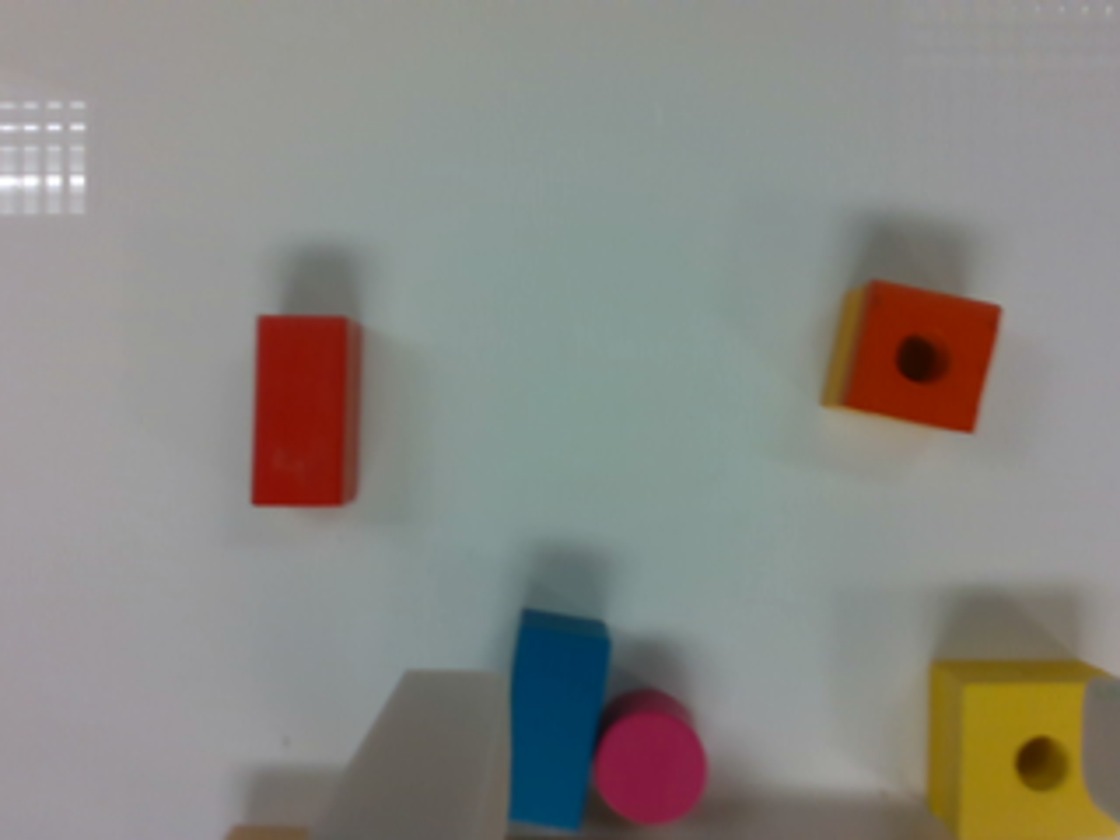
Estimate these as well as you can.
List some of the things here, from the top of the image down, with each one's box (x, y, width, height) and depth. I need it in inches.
orange block with hole: [822, 280, 179, 150], 13.5 in
red rectangular block: [252, 315, 108, 193], 13.0 in
blue rectangular block: [511, 609, 98, 221], 13.1 in
yellow cube with hole: [928, 662, 188, 178], 13.0 in
pink cylinder: [595, 690, 112, 136], 13.2 in

